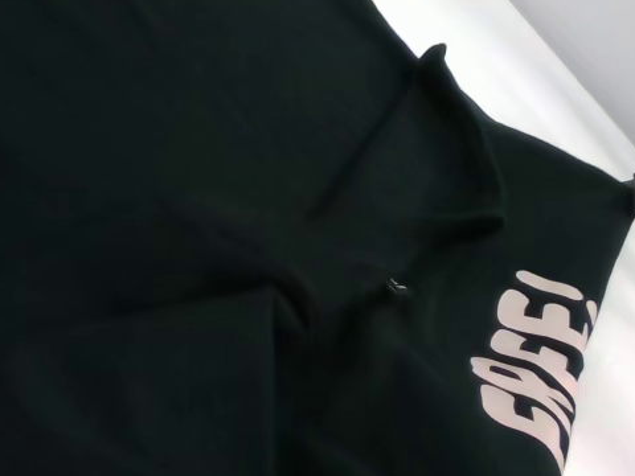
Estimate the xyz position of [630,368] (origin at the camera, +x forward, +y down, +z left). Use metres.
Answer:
(0.528, 0.085, -0.203)

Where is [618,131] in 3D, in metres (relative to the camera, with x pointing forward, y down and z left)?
(0.869, -0.114, -0.321)

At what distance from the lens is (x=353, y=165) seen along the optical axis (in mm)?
445

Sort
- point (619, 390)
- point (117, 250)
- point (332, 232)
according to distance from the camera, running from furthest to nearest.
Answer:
1. point (619, 390)
2. point (332, 232)
3. point (117, 250)

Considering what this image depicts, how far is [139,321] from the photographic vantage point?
29.9 cm

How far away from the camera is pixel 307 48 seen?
0.485 metres

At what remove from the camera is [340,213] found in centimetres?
41.0

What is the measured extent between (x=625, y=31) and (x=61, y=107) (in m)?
0.704

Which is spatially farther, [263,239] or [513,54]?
[513,54]

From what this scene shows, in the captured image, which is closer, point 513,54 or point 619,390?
point 619,390

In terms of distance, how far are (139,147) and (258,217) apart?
61mm

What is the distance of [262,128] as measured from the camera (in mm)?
419

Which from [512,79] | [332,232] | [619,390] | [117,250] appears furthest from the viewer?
[512,79]

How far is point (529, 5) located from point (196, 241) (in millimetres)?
684

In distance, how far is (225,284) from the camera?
33.7 cm

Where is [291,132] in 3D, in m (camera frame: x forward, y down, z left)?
(0.433, -0.057, 0.014)

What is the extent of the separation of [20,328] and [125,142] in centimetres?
10.5

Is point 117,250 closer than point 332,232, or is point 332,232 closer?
point 117,250

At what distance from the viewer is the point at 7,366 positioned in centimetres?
26.1

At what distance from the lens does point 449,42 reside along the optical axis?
0.679 m

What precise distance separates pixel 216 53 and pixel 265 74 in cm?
3.1

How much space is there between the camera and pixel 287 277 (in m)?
0.353

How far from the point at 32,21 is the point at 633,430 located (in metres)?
0.396
